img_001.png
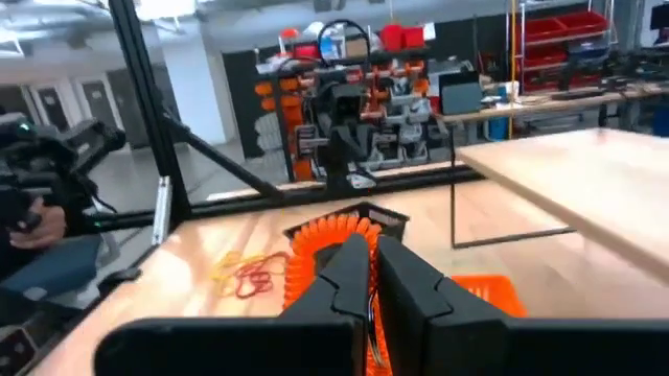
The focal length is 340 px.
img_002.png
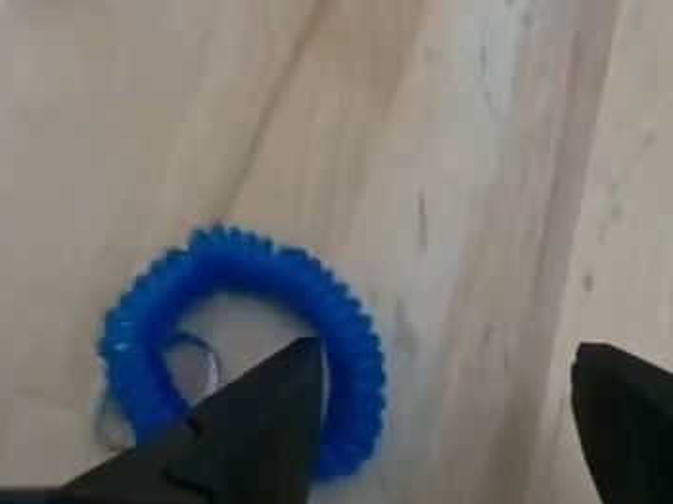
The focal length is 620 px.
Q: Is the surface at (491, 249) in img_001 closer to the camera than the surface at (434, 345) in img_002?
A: No
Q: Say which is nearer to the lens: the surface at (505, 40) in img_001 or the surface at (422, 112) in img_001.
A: The surface at (422, 112) in img_001
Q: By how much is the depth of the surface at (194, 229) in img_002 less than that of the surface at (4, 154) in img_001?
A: 0.48 m
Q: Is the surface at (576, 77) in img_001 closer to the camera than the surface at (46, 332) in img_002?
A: No
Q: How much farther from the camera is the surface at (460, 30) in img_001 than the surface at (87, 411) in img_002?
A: 3.58 m
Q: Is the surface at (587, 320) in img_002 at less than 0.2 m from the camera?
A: Yes
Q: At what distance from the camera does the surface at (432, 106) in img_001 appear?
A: 2.34 m
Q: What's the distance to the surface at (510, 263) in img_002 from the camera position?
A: 0.13 m
